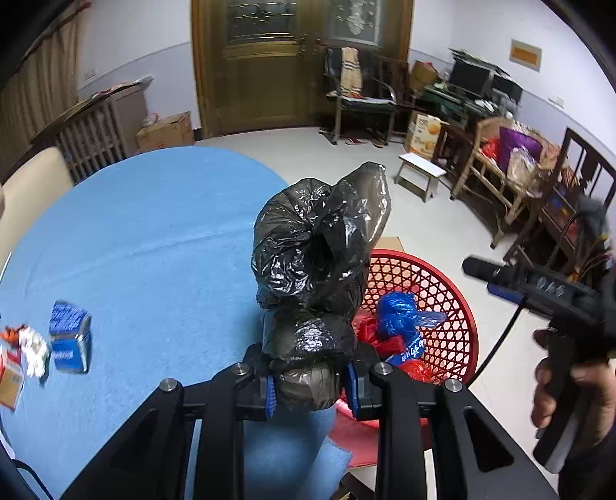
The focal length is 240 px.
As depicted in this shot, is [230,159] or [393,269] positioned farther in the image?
[230,159]

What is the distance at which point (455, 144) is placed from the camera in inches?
61.49

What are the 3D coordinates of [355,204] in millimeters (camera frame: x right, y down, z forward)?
(16, -20, 77)

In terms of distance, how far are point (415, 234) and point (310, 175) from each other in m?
0.809

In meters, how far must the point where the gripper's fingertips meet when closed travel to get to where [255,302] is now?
0.101

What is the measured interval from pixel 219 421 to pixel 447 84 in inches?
112.05

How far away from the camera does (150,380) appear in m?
0.159

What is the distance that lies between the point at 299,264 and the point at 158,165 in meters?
0.529

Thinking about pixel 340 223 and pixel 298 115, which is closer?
pixel 340 223

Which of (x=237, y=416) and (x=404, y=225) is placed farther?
(x=404, y=225)

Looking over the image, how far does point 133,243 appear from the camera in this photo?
0.879ft

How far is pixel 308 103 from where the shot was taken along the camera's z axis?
2.089 meters

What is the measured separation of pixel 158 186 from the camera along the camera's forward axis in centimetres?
36.3

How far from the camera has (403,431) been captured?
0.152ft

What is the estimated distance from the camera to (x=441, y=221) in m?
1.300

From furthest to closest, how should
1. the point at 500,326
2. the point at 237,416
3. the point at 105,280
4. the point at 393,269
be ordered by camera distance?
the point at 500,326 > the point at 393,269 > the point at 105,280 > the point at 237,416

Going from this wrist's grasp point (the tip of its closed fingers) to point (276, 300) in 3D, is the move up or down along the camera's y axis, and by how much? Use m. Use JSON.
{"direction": "up", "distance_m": 0.021}

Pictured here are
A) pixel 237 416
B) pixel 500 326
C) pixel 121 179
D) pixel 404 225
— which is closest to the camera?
pixel 237 416

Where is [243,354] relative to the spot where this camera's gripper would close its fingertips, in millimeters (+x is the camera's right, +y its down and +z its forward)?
(-54, 42, 55)

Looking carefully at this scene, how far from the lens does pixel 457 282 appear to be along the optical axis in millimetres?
993

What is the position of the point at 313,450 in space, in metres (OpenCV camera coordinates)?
(0.005, 0.139, 0.137)

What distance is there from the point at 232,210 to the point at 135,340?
0.690 ft

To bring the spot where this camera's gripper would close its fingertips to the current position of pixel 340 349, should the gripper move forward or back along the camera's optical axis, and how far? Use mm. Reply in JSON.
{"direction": "back", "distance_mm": 50}

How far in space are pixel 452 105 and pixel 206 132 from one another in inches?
94.32

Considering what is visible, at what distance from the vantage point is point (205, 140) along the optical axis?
206.9 centimetres

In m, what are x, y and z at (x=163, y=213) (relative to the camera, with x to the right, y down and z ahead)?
(-0.220, -0.077, 0.309)

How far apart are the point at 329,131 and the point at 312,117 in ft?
0.979
